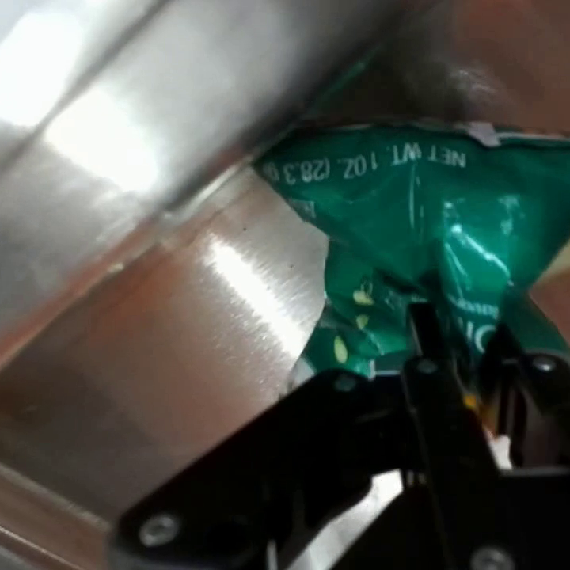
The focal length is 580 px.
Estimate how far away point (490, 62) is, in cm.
19.5
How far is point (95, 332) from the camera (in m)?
0.243
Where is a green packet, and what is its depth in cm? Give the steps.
Position in the image: (460, 210)
Edge pixels: (475, 124), (487, 341)
Size in pixels = √((487 − 475)² + (341 − 124)²) = 217 px
True size ≈ 5.5 cm
Depth = focal length × true size / size in pixels = 580 × 5.5 / 217 = 14.7 cm
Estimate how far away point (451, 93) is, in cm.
20.0
